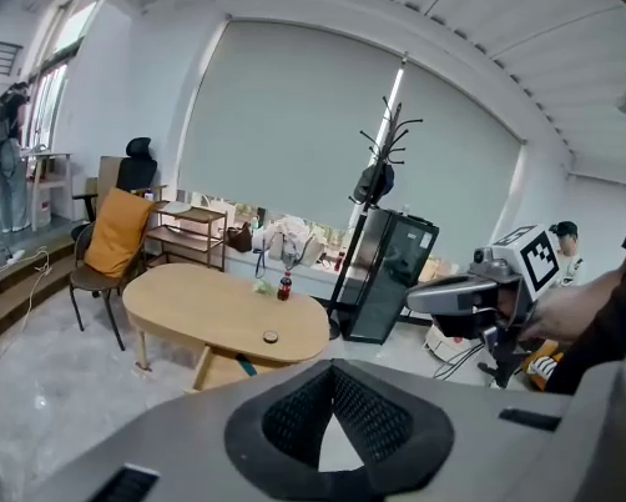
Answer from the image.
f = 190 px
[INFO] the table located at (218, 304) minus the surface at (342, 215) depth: -91 centimeters
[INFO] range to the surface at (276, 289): 105 centimeters
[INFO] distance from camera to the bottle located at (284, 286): 94 centimeters
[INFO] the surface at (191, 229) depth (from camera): 161 centimeters
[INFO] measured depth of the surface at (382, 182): 112 centimeters
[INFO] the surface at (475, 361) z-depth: 136 centimeters
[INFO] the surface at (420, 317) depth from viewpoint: 183 centimeters
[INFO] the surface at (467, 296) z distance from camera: 16 centimeters
